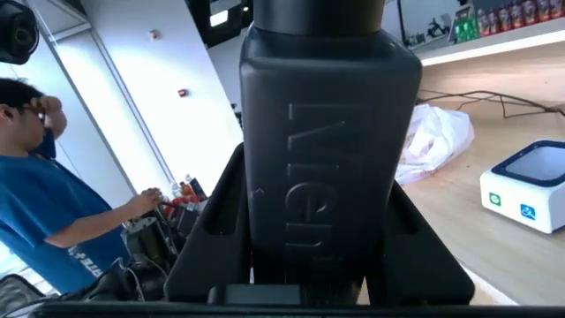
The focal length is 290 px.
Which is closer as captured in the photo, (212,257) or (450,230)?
(212,257)

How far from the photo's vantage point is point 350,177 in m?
0.067

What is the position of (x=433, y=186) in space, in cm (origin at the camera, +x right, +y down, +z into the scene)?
(28.9, 5.3, 54.3)

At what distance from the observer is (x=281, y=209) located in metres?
0.073

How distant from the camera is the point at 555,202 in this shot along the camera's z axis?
12.81 inches

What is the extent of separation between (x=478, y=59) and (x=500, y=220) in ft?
1.954

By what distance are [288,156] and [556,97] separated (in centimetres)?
86.3

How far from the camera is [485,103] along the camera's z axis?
800 millimetres

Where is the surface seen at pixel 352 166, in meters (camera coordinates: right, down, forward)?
(0.016, 0.002, 0.065)

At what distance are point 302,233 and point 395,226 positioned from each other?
3.0cm

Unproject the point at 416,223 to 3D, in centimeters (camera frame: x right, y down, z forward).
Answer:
(3.9, 1.9, 8.4)

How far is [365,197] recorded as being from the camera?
0.230ft

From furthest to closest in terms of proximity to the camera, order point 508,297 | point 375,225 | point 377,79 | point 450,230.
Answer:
point 450,230 > point 508,297 > point 375,225 > point 377,79

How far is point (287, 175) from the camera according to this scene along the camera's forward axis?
67mm

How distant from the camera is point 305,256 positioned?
3.21 inches

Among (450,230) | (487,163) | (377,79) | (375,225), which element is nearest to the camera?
(377,79)

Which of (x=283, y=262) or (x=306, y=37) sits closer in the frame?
(x=306, y=37)

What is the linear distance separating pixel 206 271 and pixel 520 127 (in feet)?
2.500

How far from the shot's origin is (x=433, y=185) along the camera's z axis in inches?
21.61

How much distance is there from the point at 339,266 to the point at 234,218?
0.110 feet

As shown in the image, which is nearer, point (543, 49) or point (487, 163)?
point (487, 163)

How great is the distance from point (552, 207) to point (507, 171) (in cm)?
7.6

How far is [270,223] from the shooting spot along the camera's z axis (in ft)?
0.247
